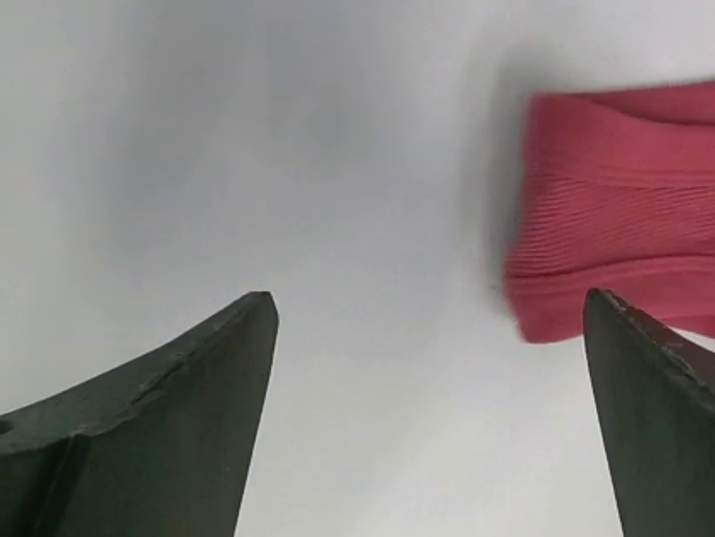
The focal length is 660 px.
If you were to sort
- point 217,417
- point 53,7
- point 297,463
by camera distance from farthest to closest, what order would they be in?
1. point 297,463
2. point 53,7
3. point 217,417

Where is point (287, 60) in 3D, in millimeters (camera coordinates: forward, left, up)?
(180, 19, 57)

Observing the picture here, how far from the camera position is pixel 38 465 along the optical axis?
0.07 meters

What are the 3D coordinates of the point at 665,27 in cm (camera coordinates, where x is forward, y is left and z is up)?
(18.4, -9.1, 7.2)

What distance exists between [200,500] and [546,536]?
0.15 meters

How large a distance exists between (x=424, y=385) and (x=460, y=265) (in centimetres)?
3.8

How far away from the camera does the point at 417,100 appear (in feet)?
0.60

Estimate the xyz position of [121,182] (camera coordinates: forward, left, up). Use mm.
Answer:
(184, 63, 23)

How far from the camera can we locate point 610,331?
0.13m

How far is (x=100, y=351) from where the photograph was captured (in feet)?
0.63

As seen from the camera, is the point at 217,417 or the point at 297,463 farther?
the point at 297,463

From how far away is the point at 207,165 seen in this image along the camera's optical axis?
184mm

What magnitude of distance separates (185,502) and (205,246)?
9.6 centimetres

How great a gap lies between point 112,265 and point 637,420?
0.14 meters

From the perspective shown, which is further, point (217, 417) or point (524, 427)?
point (524, 427)

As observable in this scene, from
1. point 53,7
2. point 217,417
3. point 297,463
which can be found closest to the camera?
point 217,417

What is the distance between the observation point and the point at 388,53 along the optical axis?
0.594ft

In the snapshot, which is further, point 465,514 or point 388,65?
point 465,514

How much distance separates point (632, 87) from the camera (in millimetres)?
186

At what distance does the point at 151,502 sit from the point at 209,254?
105 mm

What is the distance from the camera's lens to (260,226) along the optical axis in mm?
189

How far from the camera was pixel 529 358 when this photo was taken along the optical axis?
203 mm
